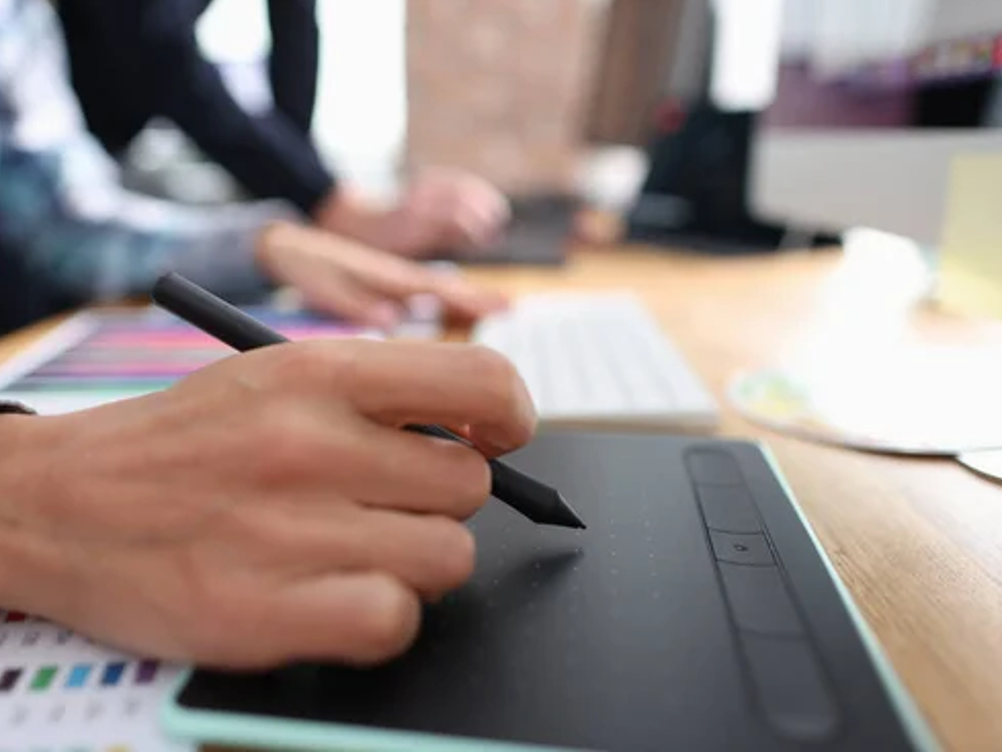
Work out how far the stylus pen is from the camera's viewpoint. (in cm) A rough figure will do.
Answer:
about 25 centimeters
